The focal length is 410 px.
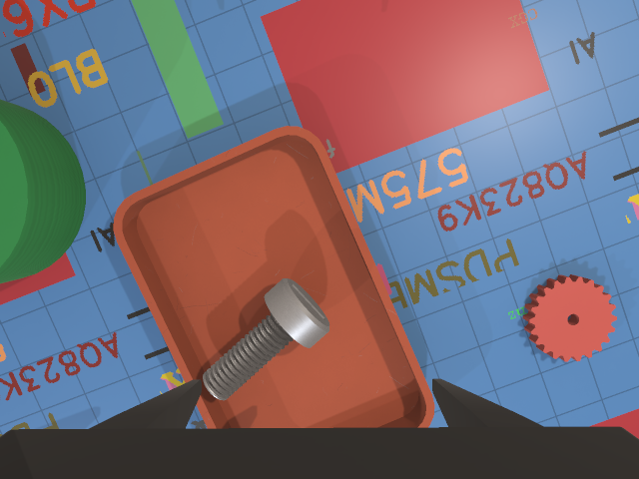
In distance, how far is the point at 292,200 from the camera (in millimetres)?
238

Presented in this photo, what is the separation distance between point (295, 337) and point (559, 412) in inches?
6.87

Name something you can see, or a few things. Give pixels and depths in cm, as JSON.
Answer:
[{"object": "gear", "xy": [581, 322], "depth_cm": 23.9}, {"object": "tray", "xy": [237, 252], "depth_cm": 24.1}, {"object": "bolt", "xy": [269, 337], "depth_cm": 21.8}]

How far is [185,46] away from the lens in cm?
23.4

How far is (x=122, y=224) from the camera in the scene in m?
0.222

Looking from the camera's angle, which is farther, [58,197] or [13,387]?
[13,387]

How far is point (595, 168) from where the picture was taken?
239 millimetres

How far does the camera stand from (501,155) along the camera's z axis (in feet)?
0.783

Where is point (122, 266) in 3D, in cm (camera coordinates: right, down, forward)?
(-11.7, 1.6, 24.5)

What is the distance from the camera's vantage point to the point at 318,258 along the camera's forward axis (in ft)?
0.791

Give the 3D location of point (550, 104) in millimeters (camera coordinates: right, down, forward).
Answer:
(132, -78, 236)

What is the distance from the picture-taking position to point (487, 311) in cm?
24.7

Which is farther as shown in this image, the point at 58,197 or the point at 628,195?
the point at 628,195

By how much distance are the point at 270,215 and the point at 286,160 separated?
3.3cm

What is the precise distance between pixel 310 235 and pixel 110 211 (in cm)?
11.8

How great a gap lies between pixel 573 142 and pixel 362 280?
14.6cm

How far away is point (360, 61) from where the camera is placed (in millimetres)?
234
